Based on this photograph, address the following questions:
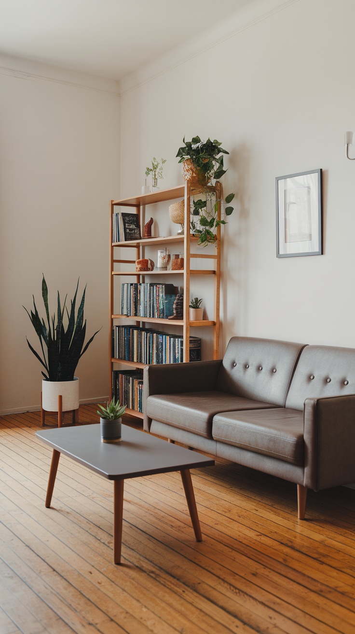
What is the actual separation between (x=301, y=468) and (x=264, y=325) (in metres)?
1.42

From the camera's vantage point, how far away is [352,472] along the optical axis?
2803mm

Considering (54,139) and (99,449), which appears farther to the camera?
(54,139)

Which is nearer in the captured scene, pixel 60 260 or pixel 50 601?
pixel 50 601

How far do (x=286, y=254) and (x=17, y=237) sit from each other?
101 inches

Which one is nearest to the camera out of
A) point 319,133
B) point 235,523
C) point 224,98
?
point 235,523

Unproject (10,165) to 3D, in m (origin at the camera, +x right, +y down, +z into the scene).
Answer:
(-1.48, -1.35, 5.04)

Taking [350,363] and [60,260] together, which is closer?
[350,363]

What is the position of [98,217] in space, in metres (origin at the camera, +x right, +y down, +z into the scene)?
(-0.78, -0.98, 5.56)

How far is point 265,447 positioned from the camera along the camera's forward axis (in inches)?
112

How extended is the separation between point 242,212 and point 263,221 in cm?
24

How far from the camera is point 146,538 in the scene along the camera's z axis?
254 centimetres

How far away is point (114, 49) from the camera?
484 cm

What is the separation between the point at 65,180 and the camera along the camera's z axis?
17.5 ft

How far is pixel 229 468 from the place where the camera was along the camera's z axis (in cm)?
361

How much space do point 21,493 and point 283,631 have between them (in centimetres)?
174

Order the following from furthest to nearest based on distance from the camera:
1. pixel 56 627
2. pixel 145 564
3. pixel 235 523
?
1. pixel 235 523
2. pixel 145 564
3. pixel 56 627

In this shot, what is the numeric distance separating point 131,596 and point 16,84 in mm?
4468

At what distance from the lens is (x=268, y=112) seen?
3881mm

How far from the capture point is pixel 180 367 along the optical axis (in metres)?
3.90

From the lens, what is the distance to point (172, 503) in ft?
9.75

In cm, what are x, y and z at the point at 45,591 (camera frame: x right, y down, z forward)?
(-49, 100, 207)

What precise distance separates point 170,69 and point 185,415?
3.10 m
